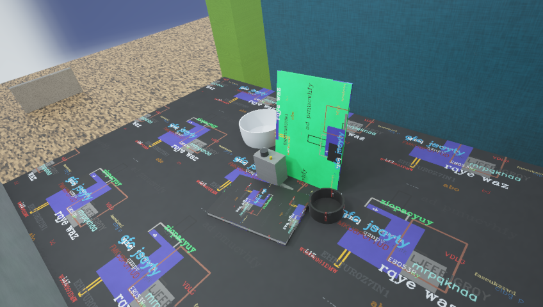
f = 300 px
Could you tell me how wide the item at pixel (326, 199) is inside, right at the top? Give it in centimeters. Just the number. 6.5
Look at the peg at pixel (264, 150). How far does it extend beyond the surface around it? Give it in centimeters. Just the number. 1.2
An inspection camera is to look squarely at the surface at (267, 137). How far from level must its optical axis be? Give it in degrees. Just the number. 2
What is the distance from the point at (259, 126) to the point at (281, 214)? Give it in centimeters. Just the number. 37.3
